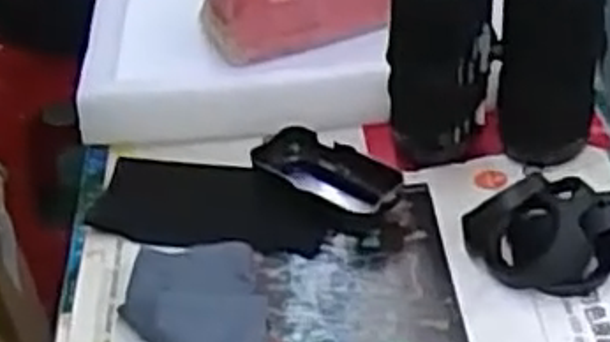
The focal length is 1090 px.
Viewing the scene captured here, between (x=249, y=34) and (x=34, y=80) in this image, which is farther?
(x=34, y=80)

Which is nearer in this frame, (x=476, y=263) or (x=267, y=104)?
(x=476, y=263)

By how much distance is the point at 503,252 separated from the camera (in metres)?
0.689

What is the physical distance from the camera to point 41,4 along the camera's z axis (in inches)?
64.34

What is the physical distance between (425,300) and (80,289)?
0.767 ft

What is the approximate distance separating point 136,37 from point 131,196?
320 mm

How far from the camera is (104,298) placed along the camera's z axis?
71.2cm

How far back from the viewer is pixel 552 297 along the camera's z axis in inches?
25.53

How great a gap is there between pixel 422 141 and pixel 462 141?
33mm

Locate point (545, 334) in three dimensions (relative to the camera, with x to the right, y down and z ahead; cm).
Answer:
(13.8, 9.3, 62.3)

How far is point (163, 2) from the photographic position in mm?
1042

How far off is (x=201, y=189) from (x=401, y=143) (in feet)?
0.499

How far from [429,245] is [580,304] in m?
0.108

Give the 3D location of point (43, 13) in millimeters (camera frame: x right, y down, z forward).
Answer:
(-397, -239, 1643)

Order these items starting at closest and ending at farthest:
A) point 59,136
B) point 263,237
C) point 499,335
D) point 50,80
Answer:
point 499,335, point 263,237, point 50,80, point 59,136

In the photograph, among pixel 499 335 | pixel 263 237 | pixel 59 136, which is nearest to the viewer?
pixel 499 335

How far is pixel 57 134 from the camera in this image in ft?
7.601

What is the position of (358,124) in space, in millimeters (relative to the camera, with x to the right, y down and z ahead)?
(41, -35, 829)

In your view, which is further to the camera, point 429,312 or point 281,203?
point 281,203

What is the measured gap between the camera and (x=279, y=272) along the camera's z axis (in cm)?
70.0

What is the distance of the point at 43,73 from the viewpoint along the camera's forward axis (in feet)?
5.698

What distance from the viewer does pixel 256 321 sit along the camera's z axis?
0.661 metres

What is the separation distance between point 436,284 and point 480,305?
0.143 feet
